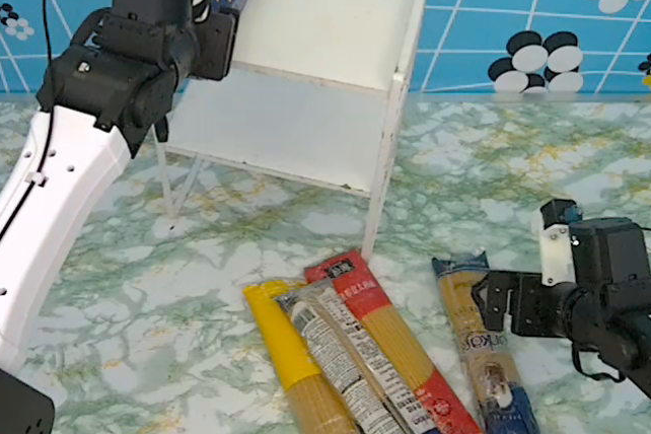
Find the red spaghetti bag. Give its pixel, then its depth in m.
(345, 274), 0.984 m
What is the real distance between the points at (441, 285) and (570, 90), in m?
0.48
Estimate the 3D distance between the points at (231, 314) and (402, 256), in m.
0.25
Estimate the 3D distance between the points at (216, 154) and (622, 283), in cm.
48.2
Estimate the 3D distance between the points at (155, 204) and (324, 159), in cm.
29.2
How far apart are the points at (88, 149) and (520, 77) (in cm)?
91.4
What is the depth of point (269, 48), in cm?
81.8
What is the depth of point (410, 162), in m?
1.14
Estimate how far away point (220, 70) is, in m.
0.71
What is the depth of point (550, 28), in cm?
116.7
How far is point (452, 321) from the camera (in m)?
0.96
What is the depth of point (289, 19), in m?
0.85
